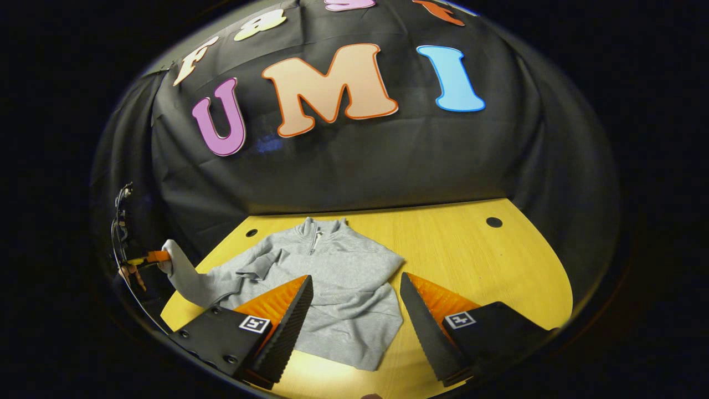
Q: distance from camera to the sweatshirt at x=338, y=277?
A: 0.341 metres.
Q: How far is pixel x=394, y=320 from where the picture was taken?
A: 0.244 metres.
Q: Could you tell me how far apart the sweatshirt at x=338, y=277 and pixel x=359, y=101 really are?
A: 0.515 metres.
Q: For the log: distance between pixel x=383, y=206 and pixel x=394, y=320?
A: 0.431 metres.
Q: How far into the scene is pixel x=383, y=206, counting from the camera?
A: 0.614 metres.
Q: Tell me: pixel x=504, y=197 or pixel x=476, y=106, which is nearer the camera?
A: Pixel x=476, y=106.
